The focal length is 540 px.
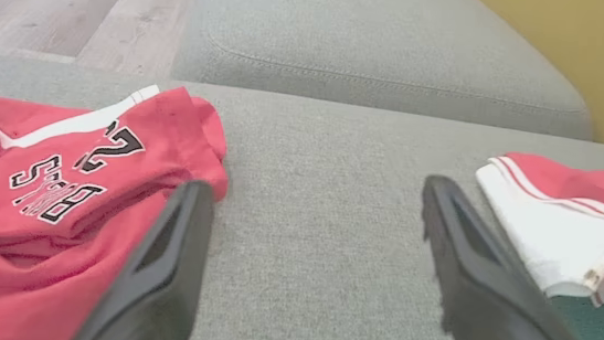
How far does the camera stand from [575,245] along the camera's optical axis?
278mm

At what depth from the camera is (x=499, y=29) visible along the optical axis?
0.884 m

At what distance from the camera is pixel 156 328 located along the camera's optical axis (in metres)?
0.076

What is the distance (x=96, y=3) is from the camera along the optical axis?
1542 millimetres

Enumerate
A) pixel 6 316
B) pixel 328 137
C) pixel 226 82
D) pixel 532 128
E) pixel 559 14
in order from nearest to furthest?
1. pixel 6 316
2. pixel 328 137
3. pixel 226 82
4. pixel 532 128
5. pixel 559 14

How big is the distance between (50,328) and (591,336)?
260 mm

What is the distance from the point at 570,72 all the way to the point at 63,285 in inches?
33.15

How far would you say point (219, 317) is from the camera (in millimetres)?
248

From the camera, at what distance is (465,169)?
40.2 cm

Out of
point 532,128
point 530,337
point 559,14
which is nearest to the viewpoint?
point 530,337

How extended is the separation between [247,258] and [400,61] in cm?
46.1

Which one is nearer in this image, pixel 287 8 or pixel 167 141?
pixel 167 141

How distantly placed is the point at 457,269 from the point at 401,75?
1.985 feet

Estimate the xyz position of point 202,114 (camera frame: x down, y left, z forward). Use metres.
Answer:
(-0.036, 0.064, 0.351)

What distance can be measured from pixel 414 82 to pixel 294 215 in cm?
40.2

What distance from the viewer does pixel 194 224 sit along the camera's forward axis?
9.1 centimetres

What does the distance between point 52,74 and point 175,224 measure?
0.394m

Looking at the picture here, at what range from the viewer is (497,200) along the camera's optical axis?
1.125 feet

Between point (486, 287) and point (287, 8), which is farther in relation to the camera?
point (287, 8)

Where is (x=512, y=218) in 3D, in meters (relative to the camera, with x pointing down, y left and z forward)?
(0.029, -0.128, 0.324)

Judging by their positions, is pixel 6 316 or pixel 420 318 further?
pixel 420 318

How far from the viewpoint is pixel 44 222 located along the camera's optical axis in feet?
0.741

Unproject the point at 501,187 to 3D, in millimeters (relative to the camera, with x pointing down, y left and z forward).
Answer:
(11, -131, 351)
